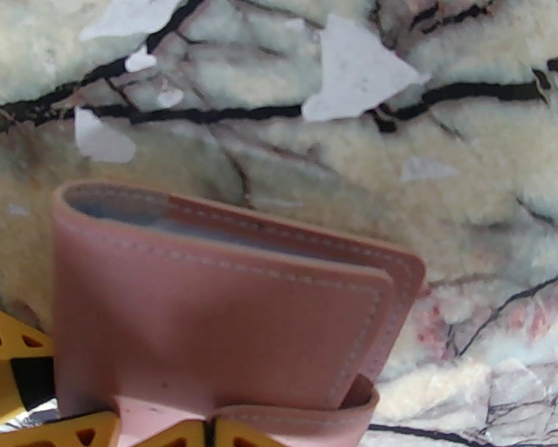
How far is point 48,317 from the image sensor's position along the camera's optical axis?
120mm

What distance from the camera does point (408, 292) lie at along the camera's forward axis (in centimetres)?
10.4

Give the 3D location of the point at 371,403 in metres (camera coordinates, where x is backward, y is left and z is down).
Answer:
(-0.111, -0.026, 0.048)

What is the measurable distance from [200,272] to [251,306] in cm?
1.3

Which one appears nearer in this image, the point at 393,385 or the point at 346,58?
the point at 346,58

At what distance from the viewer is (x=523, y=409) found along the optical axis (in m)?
0.13

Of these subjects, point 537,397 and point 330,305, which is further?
point 537,397

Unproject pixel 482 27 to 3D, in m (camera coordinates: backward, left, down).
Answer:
(-0.084, -0.046, -0.041)

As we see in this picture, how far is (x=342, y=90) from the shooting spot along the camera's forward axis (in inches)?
3.61

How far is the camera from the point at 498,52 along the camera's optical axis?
0.09 metres

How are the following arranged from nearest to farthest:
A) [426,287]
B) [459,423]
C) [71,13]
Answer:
[71,13] → [426,287] → [459,423]

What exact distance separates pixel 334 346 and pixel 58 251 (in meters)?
0.06

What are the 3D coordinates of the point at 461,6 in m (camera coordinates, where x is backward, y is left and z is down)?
(-0.083, -0.041, -0.045)

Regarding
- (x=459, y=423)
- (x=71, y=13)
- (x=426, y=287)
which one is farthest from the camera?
(x=459, y=423)

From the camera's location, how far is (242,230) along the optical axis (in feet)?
0.33

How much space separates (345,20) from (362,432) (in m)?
0.10

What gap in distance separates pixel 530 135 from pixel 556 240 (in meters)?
0.03

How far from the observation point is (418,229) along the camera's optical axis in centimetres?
10.3

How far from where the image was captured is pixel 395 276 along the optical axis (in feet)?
0.33

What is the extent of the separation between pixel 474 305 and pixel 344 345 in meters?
0.04

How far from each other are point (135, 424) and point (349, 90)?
10.0cm

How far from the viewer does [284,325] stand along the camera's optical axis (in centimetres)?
9.3
